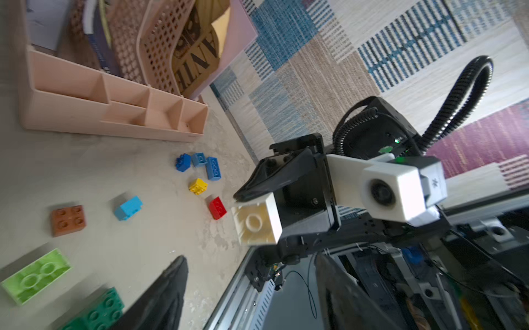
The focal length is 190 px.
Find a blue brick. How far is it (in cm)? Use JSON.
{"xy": [212, 166], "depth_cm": 52.6}
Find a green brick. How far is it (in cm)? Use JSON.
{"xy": [39, 274], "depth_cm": 21.5}
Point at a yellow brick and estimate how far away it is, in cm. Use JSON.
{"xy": [199, 186], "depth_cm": 45.1}
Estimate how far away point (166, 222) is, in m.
0.38
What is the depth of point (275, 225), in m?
0.14
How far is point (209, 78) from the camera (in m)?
0.44
